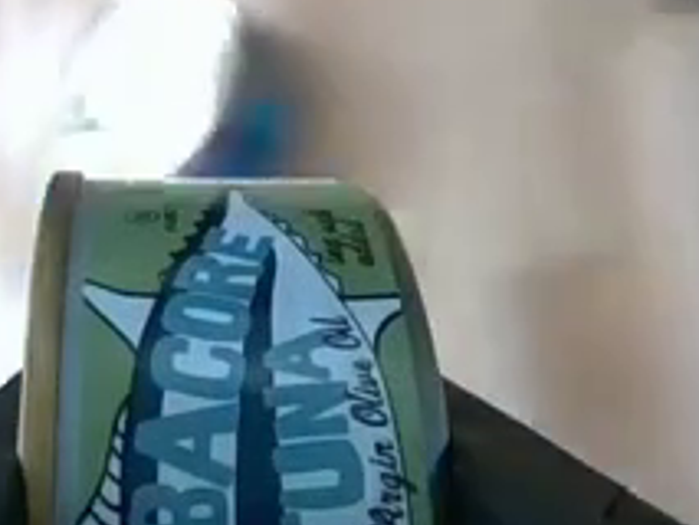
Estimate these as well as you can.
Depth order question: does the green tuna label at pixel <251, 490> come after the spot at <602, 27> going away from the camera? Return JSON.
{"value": false}
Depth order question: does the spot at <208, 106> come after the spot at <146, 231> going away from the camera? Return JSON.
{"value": true}
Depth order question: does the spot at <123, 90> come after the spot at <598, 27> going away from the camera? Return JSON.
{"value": true}
